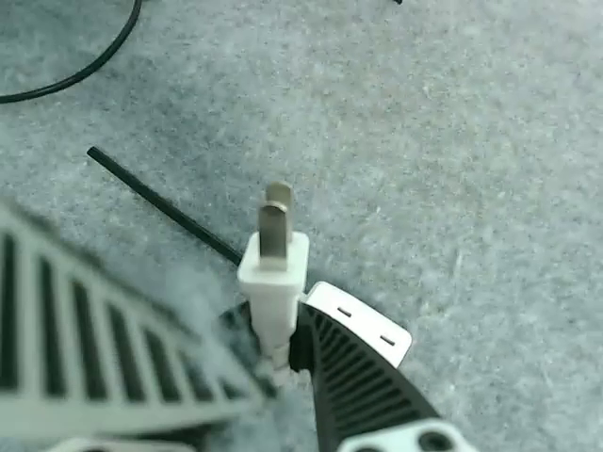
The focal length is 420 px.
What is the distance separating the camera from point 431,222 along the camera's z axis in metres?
0.226

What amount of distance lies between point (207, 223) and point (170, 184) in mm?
29

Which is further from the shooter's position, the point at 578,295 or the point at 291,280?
the point at 578,295

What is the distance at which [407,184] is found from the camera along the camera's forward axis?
0.233m

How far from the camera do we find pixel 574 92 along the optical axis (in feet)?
0.900

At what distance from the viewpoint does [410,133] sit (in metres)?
0.246

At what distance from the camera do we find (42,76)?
0.232 m

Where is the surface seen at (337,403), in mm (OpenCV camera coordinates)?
(5, 37, 89)

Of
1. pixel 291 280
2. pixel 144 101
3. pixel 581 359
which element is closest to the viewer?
pixel 291 280

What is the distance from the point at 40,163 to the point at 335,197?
0.149 meters

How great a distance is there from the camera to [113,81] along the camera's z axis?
0.774 ft

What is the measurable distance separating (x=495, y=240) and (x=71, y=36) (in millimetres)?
264

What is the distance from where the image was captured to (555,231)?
233 mm

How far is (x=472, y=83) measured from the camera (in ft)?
0.872

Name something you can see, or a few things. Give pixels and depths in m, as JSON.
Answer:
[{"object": "white two-prong plug", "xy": [274, 268], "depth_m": 0.102}]

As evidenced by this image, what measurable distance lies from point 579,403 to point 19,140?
302mm

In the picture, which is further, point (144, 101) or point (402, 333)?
point (144, 101)

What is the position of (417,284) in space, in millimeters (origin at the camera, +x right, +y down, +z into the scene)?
(52, 29, 211)
